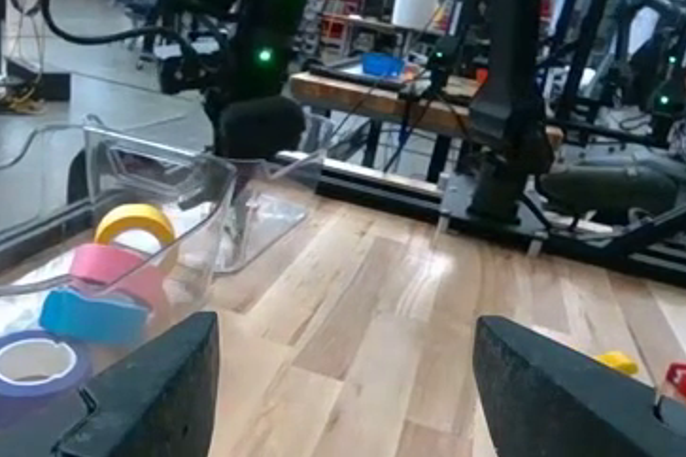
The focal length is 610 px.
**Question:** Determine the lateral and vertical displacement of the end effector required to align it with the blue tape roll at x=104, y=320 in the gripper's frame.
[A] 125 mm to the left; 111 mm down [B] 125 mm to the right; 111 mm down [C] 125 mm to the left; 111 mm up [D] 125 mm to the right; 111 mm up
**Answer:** [A]

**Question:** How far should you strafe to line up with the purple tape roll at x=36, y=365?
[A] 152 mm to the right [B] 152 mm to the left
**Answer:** [B]

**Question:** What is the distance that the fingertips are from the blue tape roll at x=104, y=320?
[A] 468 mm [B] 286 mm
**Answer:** [B]

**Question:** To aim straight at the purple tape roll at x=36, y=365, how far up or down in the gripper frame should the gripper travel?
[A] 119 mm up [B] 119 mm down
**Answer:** [B]

